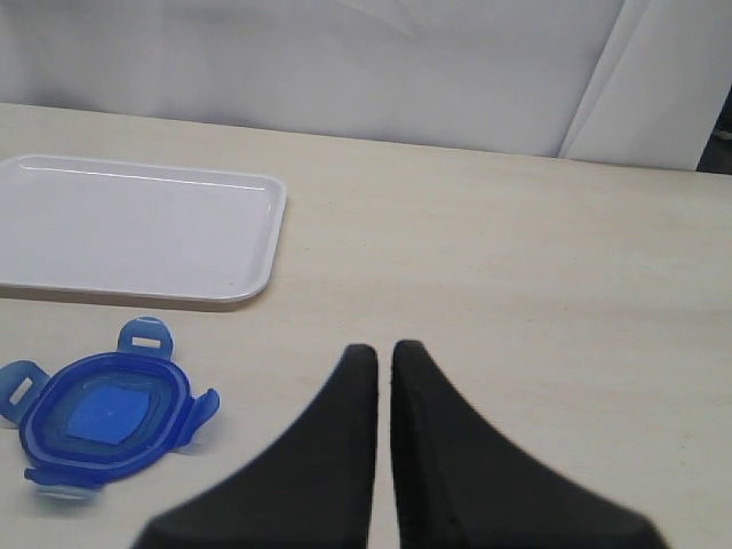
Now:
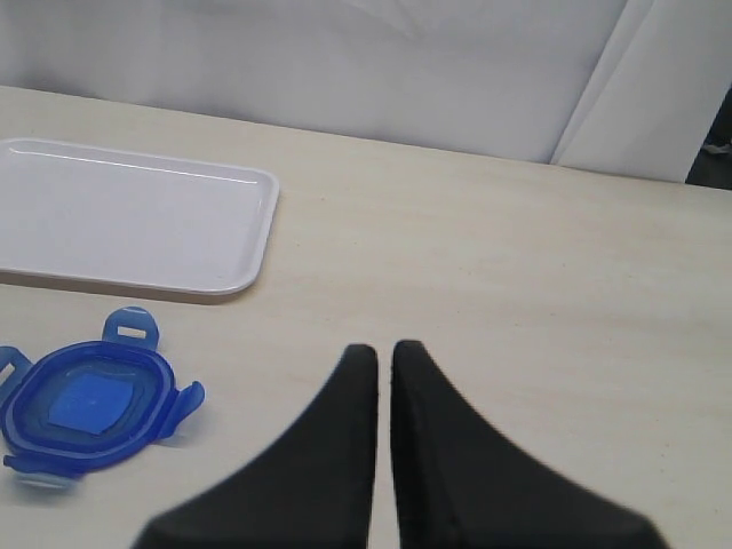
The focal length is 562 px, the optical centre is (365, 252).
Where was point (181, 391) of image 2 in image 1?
[196, 399]
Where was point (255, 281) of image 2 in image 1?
[266, 287]
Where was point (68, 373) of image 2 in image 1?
[84, 385]
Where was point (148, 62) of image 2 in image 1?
[152, 73]
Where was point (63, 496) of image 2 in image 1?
[83, 507]
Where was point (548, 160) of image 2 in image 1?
[556, 154]
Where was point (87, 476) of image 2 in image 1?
[106, 486]
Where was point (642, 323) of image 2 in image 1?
[656, 314]
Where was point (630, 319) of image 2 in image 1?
[644, 311]
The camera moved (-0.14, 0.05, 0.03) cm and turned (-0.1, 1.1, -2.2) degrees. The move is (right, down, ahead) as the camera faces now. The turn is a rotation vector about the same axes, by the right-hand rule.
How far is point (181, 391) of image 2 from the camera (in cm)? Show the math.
In image 1: (196, 399)
Lens distortion: small
Without the rotation = (196, 399) rotated by (0.1, -1.1, 2.2) degrees = (179, 392)
Disparity in x = 179 - 181 = -2 px, too small to triangulate
Depth ≈ 33.5 cm
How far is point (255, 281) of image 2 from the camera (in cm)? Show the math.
In image 1: (266, 287)
Lens distortion: small
Without the rotation = (266, 287) rotated by (0.1, -1.1, 2.2) degrees = (254, 282)
Disparity in x = 254 - 255 = -1 px, too small to triangulate
Depth ≈ 44.3 cm
